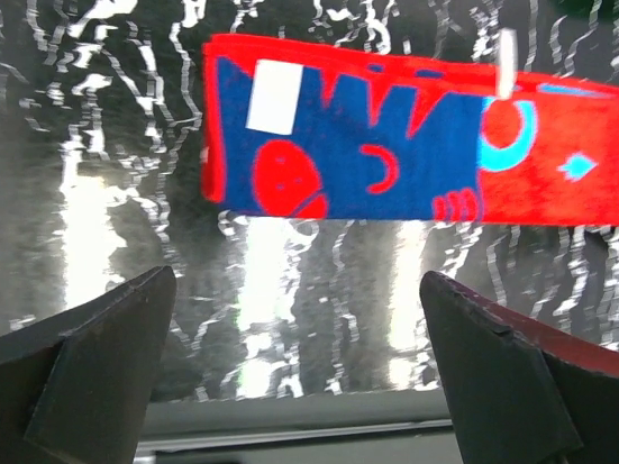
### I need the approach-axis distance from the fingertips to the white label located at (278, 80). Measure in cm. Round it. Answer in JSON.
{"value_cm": 20}

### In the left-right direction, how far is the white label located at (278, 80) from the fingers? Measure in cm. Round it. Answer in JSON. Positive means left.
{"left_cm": 2}

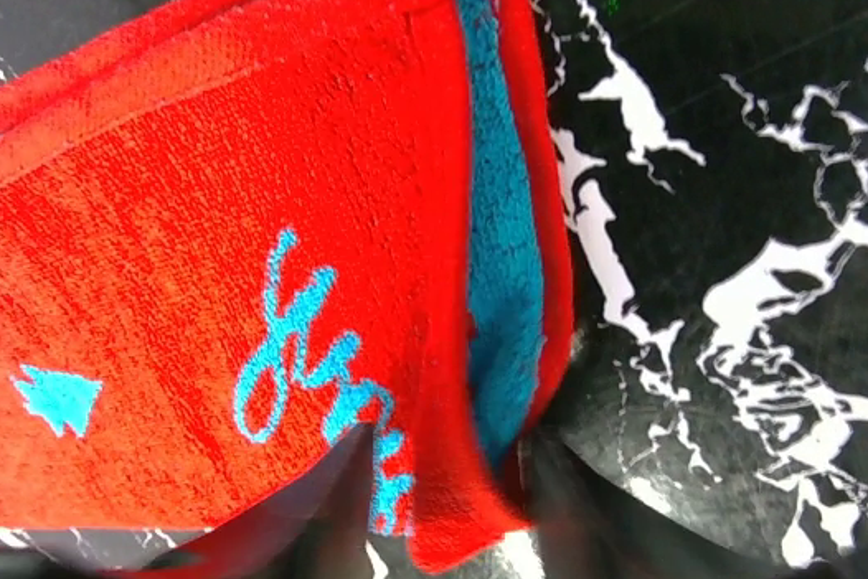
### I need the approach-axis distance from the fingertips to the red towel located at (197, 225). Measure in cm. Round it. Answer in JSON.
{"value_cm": 3}

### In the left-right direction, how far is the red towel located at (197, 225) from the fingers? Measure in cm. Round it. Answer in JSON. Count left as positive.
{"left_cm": 5}

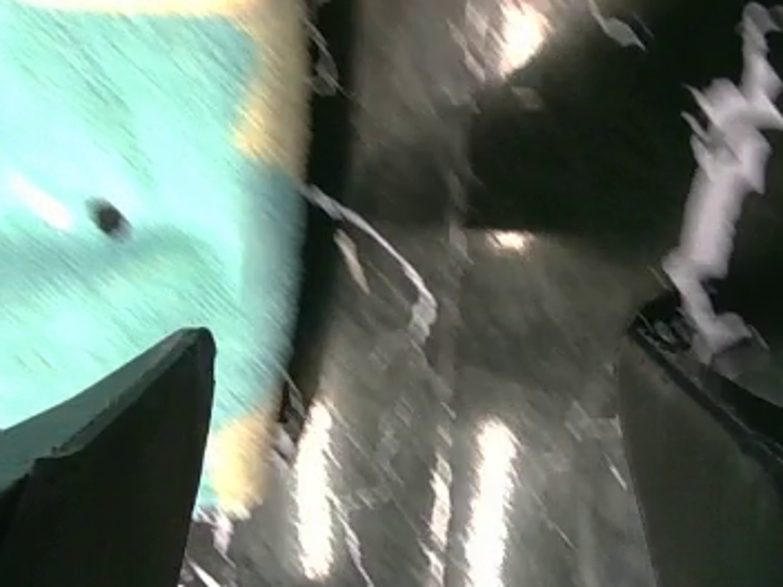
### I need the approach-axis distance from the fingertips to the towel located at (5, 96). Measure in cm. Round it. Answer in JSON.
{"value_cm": 5}

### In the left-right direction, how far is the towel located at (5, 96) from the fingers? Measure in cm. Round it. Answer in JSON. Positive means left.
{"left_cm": 8}

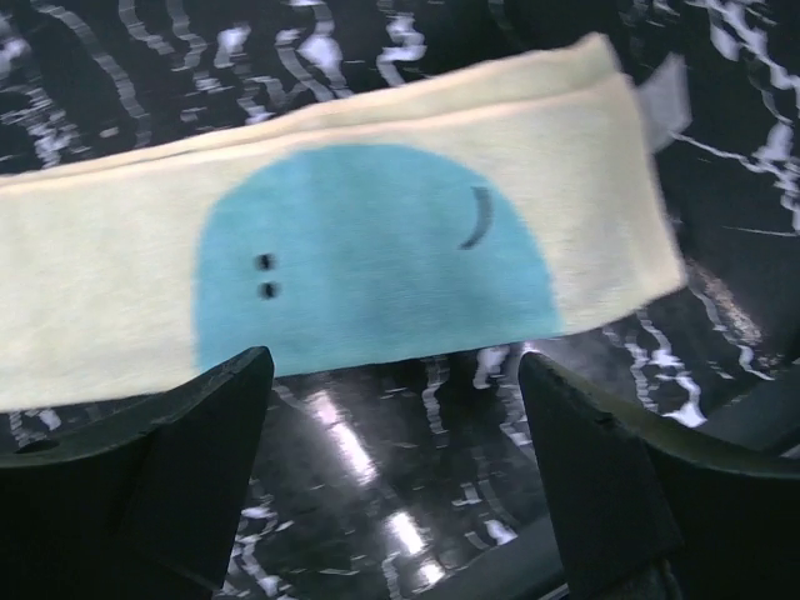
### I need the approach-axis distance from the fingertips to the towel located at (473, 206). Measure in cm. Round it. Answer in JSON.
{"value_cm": 10}

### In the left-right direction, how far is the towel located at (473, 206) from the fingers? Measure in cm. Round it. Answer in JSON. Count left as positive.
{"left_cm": -4}

